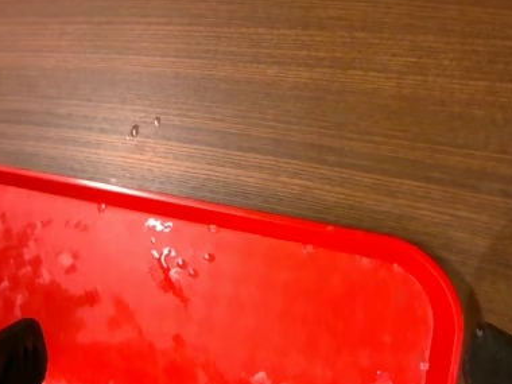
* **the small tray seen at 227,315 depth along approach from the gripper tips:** 15.3 centimeters
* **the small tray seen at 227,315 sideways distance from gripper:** Left: 1.9 centimeters
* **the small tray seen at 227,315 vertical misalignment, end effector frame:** Down: 12.9 centimeters
